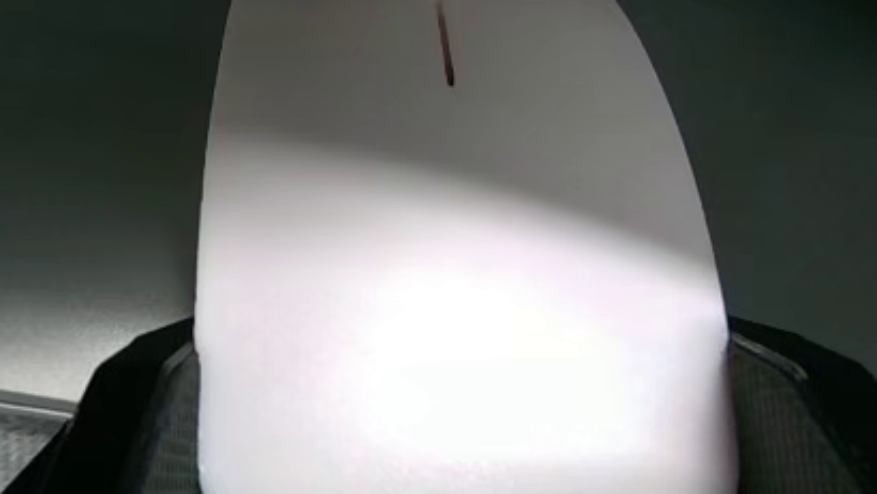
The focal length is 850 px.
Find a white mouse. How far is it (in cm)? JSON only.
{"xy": [465, 330], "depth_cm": 8.4}
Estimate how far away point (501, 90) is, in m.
0.103
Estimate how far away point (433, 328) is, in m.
0.084
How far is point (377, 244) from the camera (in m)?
0.087
